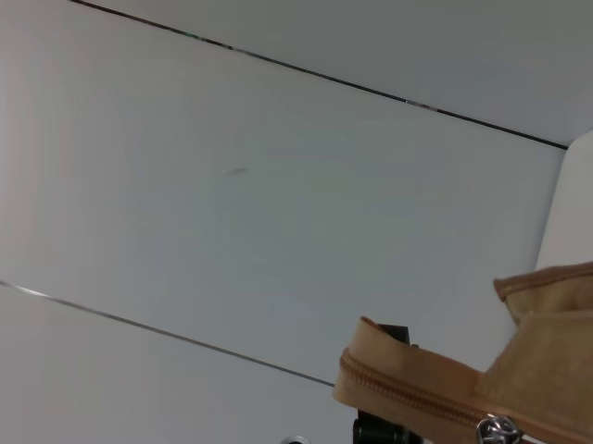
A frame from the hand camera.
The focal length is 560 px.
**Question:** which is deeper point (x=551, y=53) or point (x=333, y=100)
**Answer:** point (x=333, y=100)

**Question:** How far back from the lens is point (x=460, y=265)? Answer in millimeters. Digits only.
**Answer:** 760

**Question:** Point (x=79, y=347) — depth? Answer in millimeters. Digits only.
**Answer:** 742

